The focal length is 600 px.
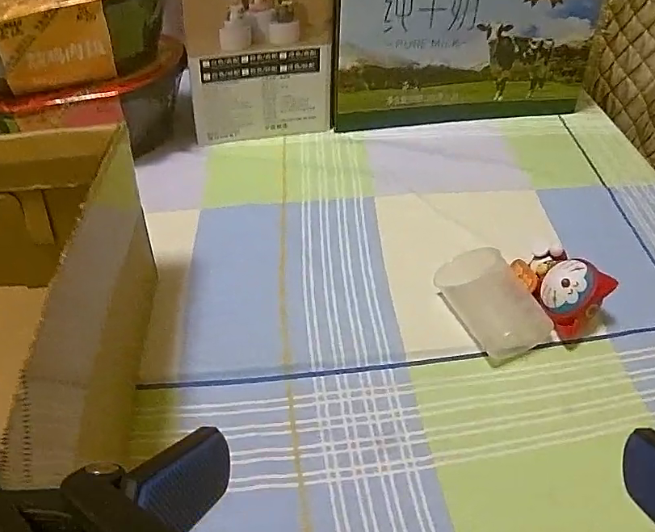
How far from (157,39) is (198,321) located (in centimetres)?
26.7

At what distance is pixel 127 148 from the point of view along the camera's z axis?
353mm

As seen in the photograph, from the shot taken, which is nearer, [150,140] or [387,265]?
[387,265]

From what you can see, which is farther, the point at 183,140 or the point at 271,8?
the point at 183,140

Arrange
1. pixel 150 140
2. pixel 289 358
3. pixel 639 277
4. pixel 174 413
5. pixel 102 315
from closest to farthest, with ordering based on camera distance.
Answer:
pixel 102 315 → pixel 174 413 → pixel 289 358 → pixel 639 277 → pixel 150 140

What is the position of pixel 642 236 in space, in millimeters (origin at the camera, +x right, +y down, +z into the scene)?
(267, -27, 465)

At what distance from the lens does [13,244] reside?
0.40m

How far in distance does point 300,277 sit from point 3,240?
0.23 m

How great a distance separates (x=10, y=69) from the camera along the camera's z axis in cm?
44.8

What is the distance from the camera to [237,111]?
55.0 centimetres

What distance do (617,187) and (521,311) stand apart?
0.22 metres

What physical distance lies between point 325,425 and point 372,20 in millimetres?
353

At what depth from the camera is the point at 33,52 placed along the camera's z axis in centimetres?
44.0

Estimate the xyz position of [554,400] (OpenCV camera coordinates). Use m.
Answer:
(0.140, 0.084, 0.350)

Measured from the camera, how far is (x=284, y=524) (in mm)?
298

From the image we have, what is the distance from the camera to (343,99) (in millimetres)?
555

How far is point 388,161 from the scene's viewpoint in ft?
1.79

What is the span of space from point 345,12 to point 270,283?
9.76 inches

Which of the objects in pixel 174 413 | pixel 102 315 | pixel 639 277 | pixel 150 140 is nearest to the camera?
pixel 102 315

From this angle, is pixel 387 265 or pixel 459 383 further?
pixel 387 265

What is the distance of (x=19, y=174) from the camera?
0.36 metres

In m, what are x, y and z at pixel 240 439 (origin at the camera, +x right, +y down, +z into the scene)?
(-0.053, 0.100, 0.339)

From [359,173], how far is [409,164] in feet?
0.16
